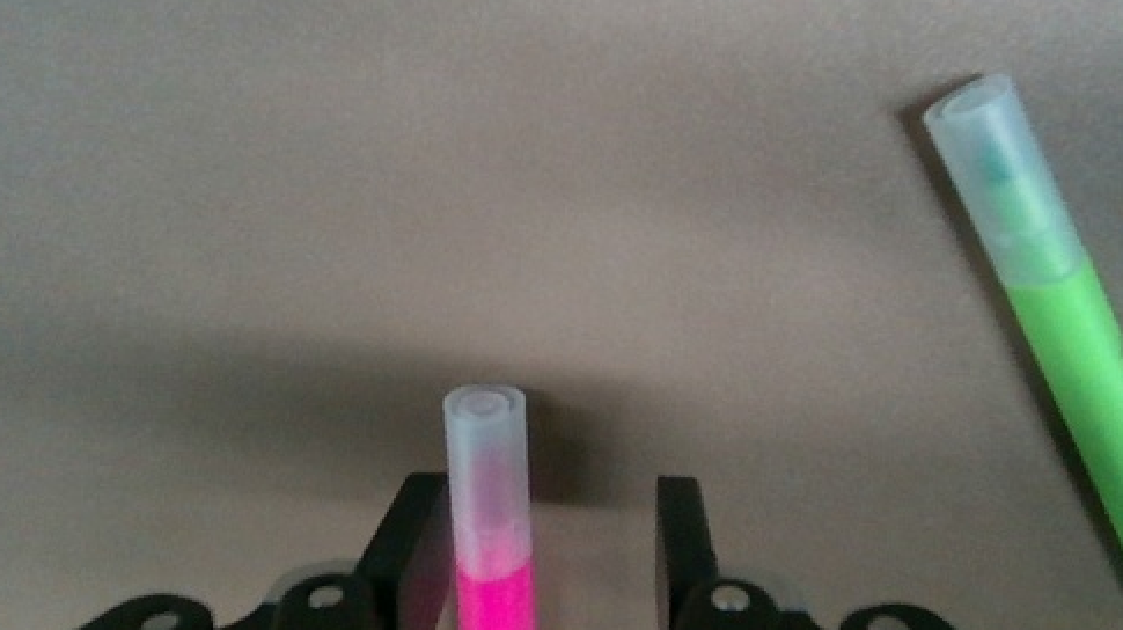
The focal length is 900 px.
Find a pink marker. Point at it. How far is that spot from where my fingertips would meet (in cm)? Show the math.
Where the fingertips would meet: at (550, 564), depth ~ 16.4 cm
Pink marker: at (485, 418), depth ~ 16.7 cm
Ahead = object depth - fingertip depth = 16.7 - 16.4 = 0.3 cm
Right of the fingertips ~ -1.2 cm
Down from the fingertips ~ -2.6 cm
Straight-line distance = sqrt(ahead**2 + right**2 + down**2) = sqrt(0.3**2 + (-1.2)**2 + (-2.6)**2) = 2.9 cm
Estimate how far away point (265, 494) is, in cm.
18.3
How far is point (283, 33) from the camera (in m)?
0.154
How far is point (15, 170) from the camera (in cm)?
16.2
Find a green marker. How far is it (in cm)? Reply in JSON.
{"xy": [978, 123], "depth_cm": 14.9}
